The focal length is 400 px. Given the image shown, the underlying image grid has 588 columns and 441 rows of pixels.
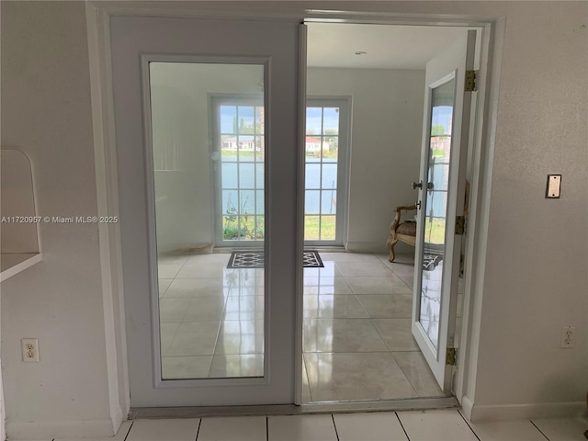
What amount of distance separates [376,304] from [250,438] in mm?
1920

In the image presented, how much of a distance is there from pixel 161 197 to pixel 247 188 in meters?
0.42

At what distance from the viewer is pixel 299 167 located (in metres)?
1.88

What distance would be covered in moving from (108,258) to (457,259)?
5.66 feet

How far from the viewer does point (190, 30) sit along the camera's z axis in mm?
1748

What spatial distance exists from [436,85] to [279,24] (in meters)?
1.13

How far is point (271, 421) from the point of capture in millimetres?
2023

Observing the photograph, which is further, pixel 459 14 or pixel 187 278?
pixel 187 278

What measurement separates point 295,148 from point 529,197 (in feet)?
3.65

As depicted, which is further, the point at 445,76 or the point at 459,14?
the point at 445,76

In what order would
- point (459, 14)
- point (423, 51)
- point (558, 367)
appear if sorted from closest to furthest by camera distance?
point (459, 14) < point (558, 367) < point (423, 51)

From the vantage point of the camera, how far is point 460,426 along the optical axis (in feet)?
6.57

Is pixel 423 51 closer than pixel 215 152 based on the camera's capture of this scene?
No

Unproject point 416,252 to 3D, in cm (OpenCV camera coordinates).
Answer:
(87, 22, 285)

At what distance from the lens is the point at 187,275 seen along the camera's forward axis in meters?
2.08

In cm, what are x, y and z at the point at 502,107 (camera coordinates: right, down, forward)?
(93, -51, 180)

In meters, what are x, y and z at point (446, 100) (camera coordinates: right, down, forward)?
(0.86, -0.67, 2.26)

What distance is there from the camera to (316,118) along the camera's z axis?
5168mm

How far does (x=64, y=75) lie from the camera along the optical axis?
1648 millimetres

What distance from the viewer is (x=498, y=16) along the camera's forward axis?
174 cm

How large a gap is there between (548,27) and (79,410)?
2741 millimetres

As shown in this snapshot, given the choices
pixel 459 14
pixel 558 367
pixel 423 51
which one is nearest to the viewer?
pixel 459 14

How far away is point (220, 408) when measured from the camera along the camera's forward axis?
209 cm
